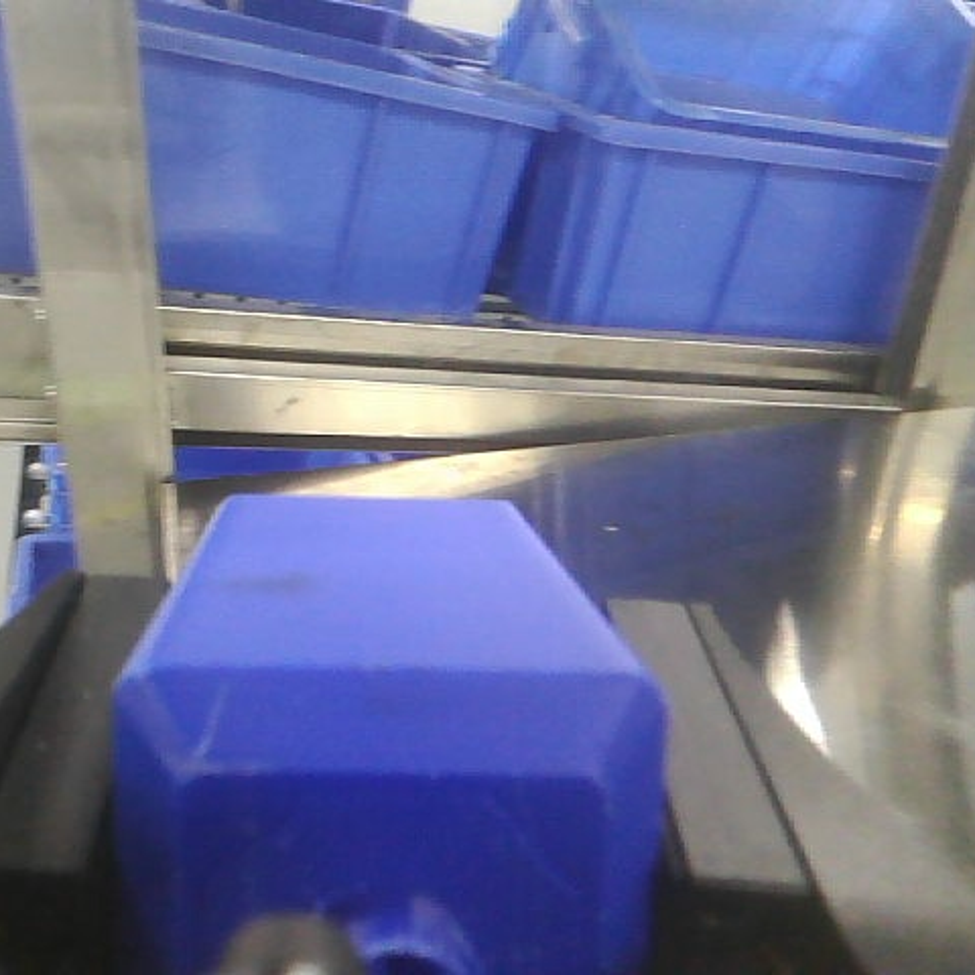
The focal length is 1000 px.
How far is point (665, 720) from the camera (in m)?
0.078
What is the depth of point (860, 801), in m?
0.081
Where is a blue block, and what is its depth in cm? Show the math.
Position in the image: (388, 730)
Endpoints: (116, 735), (663, 735)
Apparent size = 663 - 116 = 547 px
True size ≈ 4.1 cm
Distance = focal length · true size / apparent size = 1000 · 4.1 / 547 = 7.5 cm
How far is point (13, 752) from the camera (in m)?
0.086
